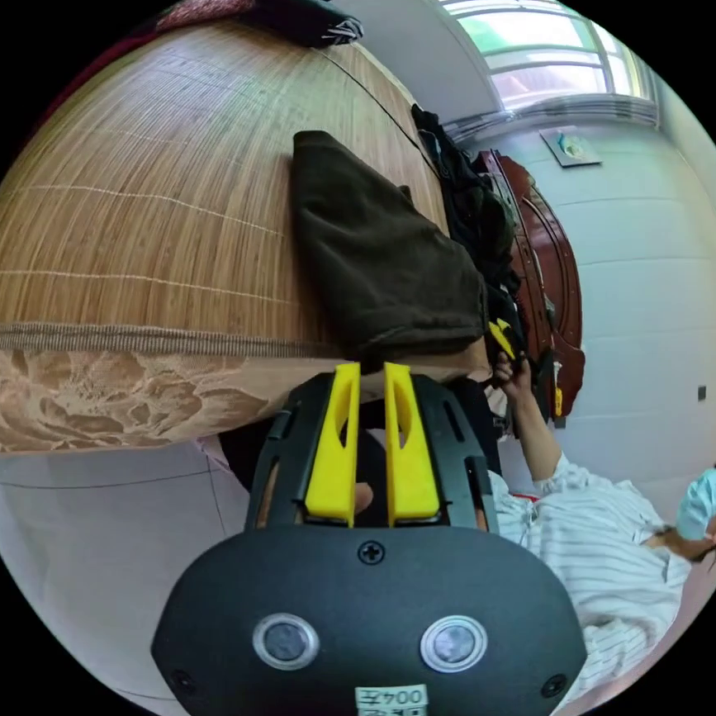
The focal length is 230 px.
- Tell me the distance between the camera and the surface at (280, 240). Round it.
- 0.24 meters
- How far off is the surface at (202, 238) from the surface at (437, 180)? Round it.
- 1.11 meters
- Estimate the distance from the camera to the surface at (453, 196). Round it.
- 0.93 meters
